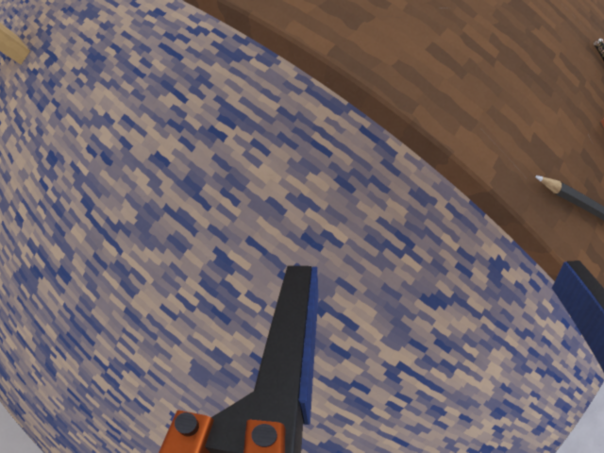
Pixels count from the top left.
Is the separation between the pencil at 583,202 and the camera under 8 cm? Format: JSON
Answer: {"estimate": false}
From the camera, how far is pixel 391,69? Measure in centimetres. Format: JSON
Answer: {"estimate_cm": 15.6}
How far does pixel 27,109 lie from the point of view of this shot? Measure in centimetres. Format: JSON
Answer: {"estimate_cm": 80.0}
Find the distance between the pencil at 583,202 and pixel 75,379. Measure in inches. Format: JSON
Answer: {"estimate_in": 47.9}
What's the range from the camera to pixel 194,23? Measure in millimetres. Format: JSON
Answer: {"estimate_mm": 790}
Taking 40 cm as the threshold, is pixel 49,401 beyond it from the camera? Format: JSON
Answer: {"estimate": true}
